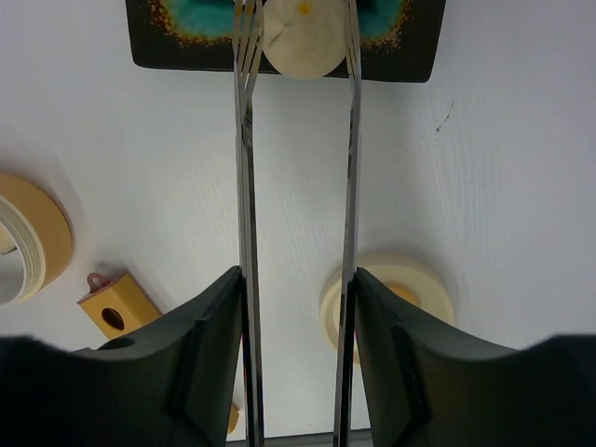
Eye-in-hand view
Operator: Where's the black tray near 398,53 relative to the claw, left or right?
Robot: right
Operator: How far sideways must you move the gripper to be aligned with the food near 304,37?
Robot: 0.004 metres right
